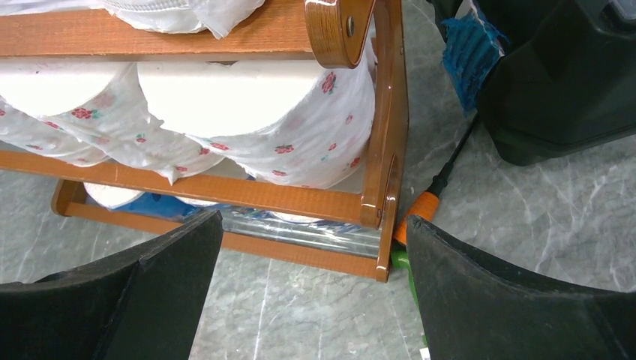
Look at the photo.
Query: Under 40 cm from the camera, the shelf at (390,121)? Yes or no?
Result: yes
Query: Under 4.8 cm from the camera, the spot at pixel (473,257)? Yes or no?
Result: no
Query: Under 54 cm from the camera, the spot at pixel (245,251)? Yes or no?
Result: yes
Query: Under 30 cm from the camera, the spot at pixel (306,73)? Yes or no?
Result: yes
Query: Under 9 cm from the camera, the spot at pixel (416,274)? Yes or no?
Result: no
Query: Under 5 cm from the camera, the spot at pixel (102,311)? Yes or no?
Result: no
